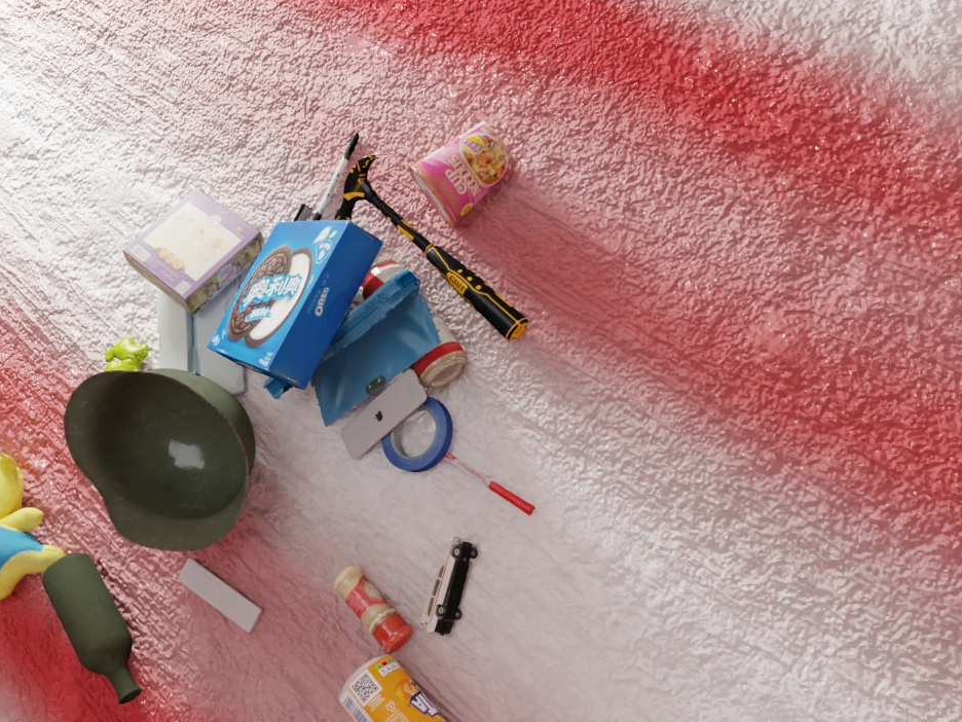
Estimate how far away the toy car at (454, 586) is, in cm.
108.5
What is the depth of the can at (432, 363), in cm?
116.5
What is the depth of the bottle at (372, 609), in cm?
111.1
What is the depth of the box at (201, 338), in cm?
131.7
